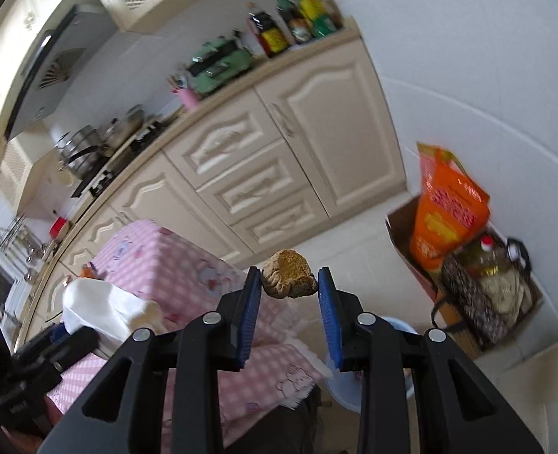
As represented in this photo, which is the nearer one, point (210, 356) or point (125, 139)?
point (210, 356)

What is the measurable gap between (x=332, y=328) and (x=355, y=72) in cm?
84.0

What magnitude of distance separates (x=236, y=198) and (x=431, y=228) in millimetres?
723

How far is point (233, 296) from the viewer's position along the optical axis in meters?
0.104

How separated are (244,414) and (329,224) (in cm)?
94.8

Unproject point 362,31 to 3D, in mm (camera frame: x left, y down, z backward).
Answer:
(-262, -626, -540)

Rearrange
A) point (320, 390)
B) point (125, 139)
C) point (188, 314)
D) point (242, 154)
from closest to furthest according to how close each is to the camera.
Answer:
point (188, 314) < point (320, 390) < point (242, 154) < point (125, 139)

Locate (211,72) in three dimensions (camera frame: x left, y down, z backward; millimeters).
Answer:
(252, -555, -709)

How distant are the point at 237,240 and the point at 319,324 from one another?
524mm

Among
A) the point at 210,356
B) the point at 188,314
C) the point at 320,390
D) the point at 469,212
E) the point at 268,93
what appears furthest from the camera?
the point at 268,93

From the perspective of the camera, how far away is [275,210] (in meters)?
1.012

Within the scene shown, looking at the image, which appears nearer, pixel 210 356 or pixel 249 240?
pixel 210 356

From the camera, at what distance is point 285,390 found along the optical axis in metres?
0.297

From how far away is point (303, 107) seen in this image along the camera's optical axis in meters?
0.737

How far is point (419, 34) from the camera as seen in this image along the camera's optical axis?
1.076ft

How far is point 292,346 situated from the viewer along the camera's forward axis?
1.338ft

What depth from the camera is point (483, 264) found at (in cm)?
42.7

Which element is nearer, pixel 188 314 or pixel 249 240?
pixel 188 314

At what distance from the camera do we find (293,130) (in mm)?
788

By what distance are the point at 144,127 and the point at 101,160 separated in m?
0.363

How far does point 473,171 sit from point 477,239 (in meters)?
0.178

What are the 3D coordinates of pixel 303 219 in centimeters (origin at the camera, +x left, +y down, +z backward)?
(-10.8, -3.5, -106.5)

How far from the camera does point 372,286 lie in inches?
33.58
